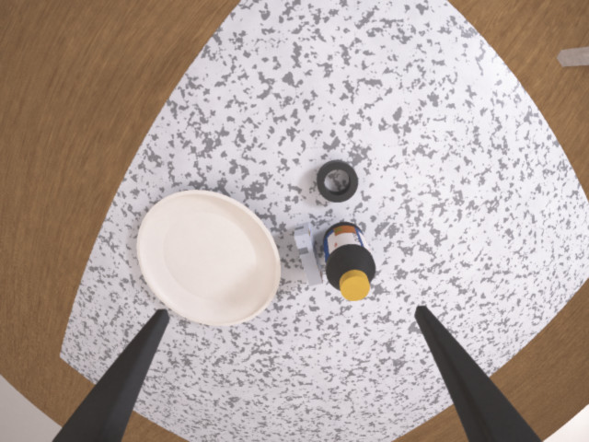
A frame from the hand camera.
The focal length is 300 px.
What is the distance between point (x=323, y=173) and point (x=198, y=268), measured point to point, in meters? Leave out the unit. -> 0.229
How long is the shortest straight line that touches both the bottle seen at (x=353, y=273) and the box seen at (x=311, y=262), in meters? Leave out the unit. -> 0.010
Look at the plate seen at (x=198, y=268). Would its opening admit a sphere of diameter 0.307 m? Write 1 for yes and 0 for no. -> 0
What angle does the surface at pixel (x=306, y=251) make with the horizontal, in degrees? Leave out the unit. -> 0
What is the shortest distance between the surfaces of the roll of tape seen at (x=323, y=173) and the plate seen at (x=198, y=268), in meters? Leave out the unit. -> 0.080
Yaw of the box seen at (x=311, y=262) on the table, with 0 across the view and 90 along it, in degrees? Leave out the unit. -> 74
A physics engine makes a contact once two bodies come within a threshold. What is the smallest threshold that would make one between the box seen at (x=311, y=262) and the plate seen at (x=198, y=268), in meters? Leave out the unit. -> 0.029
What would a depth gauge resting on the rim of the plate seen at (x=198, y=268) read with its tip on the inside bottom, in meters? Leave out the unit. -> 0.018
